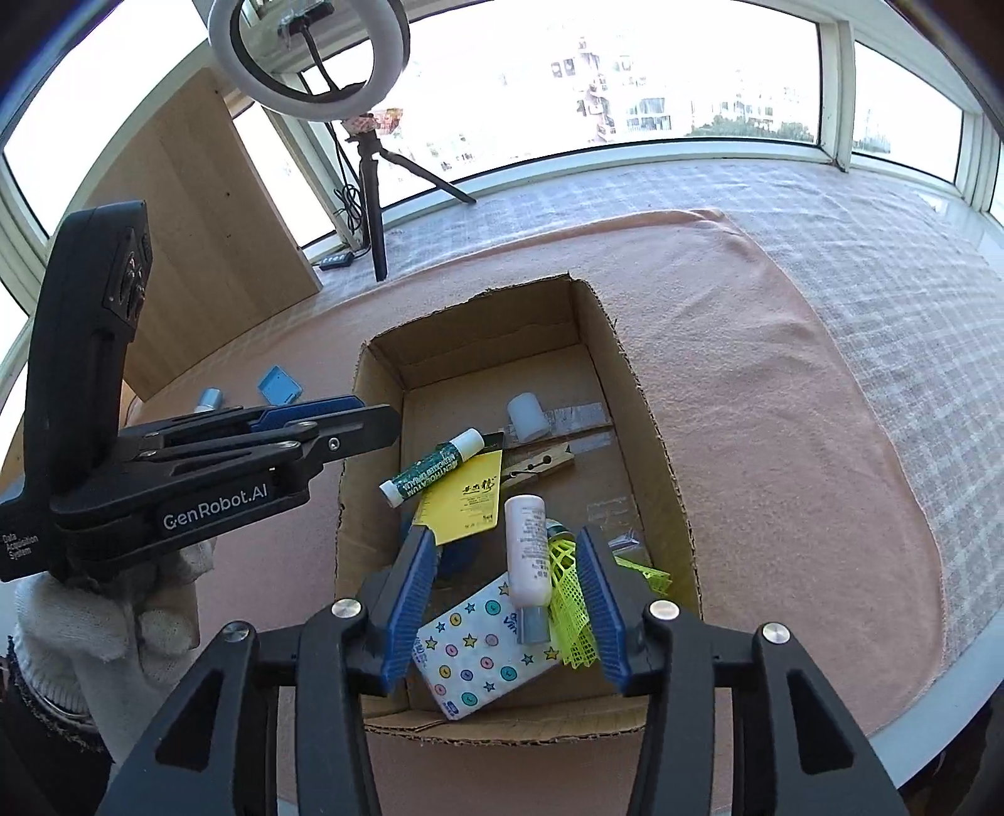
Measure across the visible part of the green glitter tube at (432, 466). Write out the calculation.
Physical size ≈ 7.2 cm
Endpoints: (386, 498), (481, 434)
Size in the image = sqrt((481 - 386)^2 + (498 - 434)^2) = 115 px
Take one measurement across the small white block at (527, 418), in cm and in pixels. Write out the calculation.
Physical size ≈ 3.2 cm
Endpoints: (518, 395), (536, 439)
Size in the image = sqrt((536 - 518)^2 + (439 - 395)^2) = 48 px
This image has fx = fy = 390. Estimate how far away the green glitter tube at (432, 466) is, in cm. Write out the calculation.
Distance from the camera = focal length * physical size / size in the image = 390 * 7.2 / 115 = 24.4 cm
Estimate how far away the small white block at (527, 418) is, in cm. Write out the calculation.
Distance from the camera = focal length * physical size / size in the image = 390 * 3.2 / 48 = 26.0 cm
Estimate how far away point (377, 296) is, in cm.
41.7
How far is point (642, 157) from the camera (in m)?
0.449
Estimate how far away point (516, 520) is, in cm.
18.5
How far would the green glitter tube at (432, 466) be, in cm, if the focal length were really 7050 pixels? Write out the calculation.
Distance from the camera = focal length * physical size / size in the image = 7050 * 7.2 / 115 = 441.4 cm
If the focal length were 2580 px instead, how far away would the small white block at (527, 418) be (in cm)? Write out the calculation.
Distance from the camera = focal length * physical size / size in the image = 2580 * 3.2 / 48 = 172.0 cm
